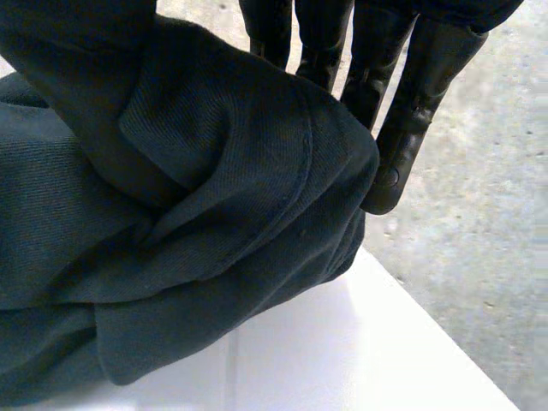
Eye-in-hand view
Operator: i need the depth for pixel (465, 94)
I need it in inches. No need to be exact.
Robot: I'd say 19 inches.
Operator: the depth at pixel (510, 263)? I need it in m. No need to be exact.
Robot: I'd estimate 0.55 meters.
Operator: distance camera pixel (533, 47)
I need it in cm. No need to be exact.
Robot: It's 47 centimeters away.
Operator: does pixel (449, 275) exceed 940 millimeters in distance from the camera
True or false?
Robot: False
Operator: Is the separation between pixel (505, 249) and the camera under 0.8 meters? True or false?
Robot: True
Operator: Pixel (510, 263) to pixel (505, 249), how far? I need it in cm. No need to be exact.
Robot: Best guess: 3 centimeters.
